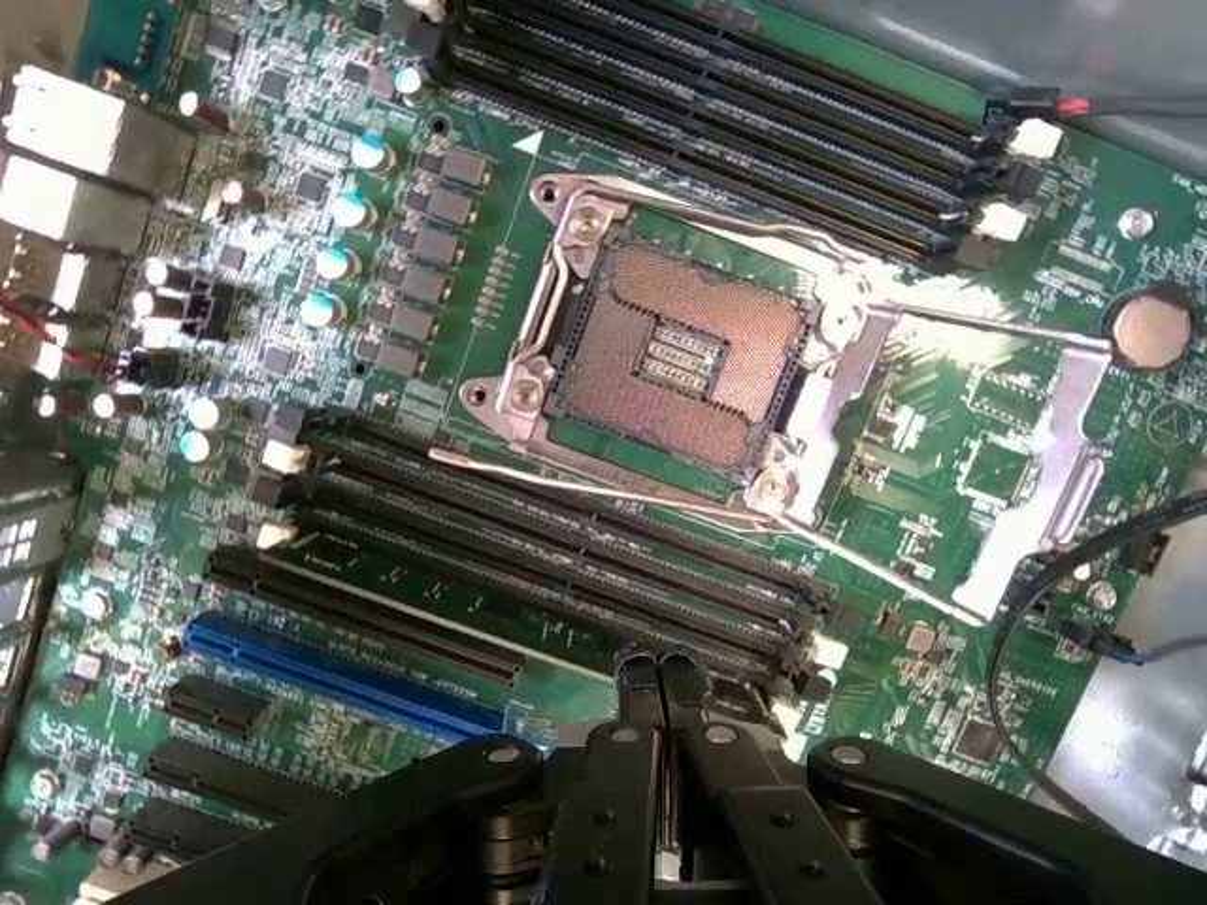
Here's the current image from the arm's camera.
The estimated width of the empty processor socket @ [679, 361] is 2.4in.
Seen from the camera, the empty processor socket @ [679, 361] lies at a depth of 7.7in.
